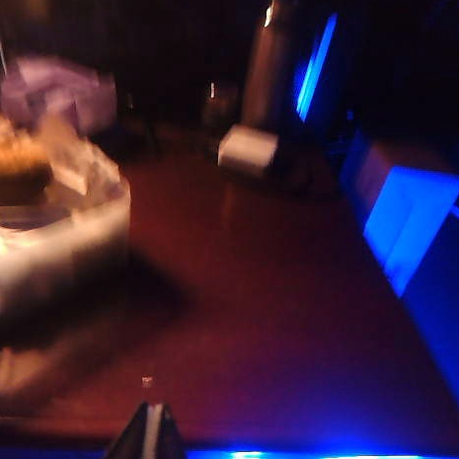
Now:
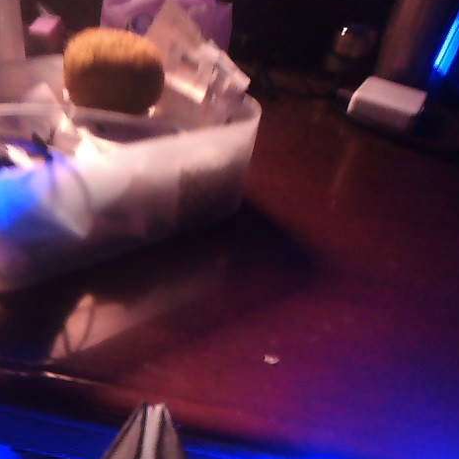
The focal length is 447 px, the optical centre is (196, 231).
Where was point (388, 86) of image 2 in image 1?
[247, 139]
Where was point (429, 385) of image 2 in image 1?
[257, 380]
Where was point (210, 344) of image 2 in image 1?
[102, 375]
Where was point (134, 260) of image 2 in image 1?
[42, 317]
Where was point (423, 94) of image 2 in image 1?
[275, 143]
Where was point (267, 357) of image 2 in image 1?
[144, 379]
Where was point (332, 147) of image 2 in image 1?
[204, 196]
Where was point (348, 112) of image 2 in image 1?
[217, 164]
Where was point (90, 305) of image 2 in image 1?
[9, 358]
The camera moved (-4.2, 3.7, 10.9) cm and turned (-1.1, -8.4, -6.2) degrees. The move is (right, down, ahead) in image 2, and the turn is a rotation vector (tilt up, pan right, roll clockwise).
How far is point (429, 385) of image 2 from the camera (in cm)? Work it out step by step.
Match in image 1: (257, 380)
Lens distortion: small
Without the rotation = (257, 380) rotated by (1.1, 8.4, 6.2) degrees = (308, 384)
Disparity in x = 308 − 429 = -121 px
Pixels from centre = 308 − 196 = 112 px
Depth = (focal length × move right − pixels from centre × move ahead) ÷ disparity = (447 × (-4.2) − 112 × 10.9) ÷ (-121) = (-1877.4 − 1220.8) ÷ (-121) = -3098.2 ÷ (-121) = 25.6 cm
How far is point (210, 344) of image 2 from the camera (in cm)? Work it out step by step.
Match in image 1: (102, 375)
Lens distortion: small
Without the rotation = (102, 375) rotated by (1.1, 8.4, 6.2) degrees = (155, 355)
Disparity in x = 155 − 210 = -55 px
Pixels from centre = 155 − 196 = -41 px
Depth = (focal length × move right − pixels from centre × move ahead) ÷ disparity = (447 × (-4.2) − (-41) × 10.9) ÷ (-55) = (-1877.4 − (-446.9)) ÷ (-55) = -1430.5 ÷ (-55) = 26.0 cm
